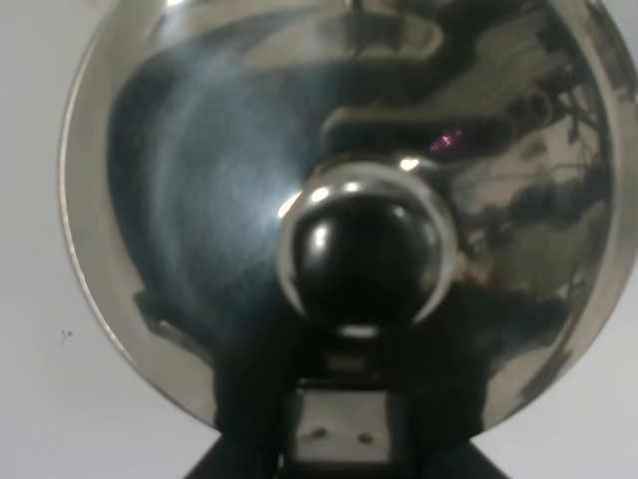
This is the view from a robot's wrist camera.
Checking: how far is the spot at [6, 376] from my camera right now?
Approx. 266 millimeters

